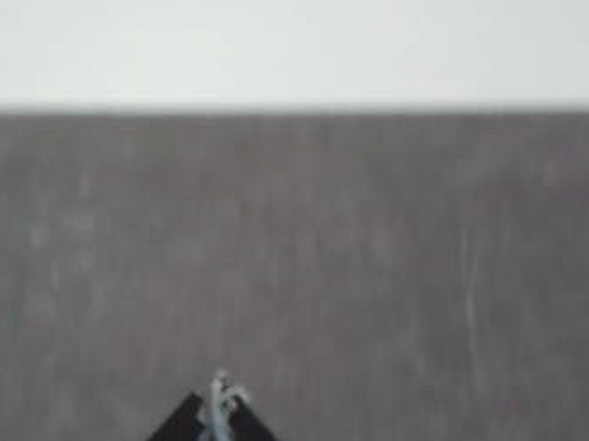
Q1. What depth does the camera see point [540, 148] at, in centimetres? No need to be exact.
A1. 70 centimetres

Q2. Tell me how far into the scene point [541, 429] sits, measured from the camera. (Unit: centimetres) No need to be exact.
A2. 37 centimetres

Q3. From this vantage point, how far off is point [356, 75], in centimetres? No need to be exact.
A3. 77 centimetres

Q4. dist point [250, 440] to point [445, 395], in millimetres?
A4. 298 millimetres

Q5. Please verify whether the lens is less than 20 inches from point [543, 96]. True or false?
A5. false

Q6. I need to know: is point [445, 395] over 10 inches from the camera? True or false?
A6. true

